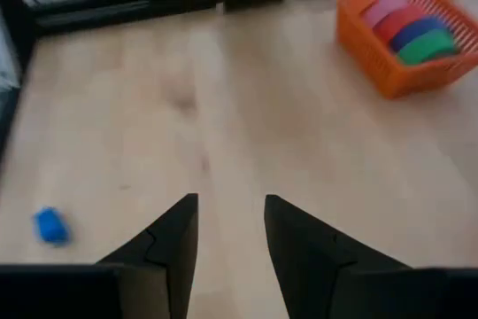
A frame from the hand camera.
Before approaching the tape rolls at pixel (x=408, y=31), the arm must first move 8.0 inches right and 3.0 inches up.
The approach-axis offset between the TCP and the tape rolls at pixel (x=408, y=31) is 9.2 inches.
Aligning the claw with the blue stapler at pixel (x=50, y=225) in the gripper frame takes 6.0 inches left and 3.6 inches down.
